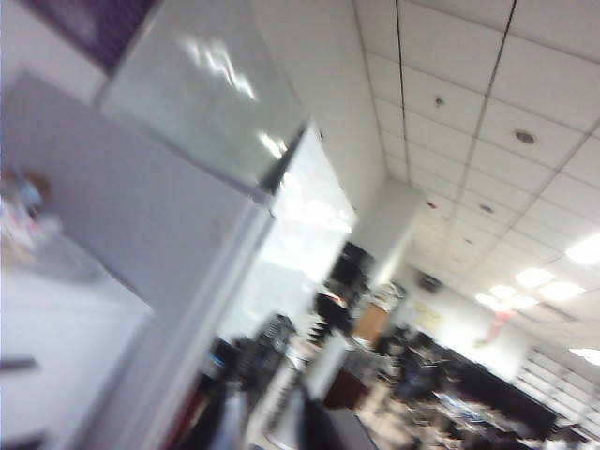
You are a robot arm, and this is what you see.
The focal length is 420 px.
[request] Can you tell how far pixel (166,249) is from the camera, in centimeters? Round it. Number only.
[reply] 93
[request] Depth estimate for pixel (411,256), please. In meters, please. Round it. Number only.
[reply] 5.07
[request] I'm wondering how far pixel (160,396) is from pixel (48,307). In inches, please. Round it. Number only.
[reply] 13
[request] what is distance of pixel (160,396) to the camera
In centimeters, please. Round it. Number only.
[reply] 89
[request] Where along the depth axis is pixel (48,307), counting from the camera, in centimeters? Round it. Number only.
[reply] 68
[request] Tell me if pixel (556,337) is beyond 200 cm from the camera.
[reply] yep
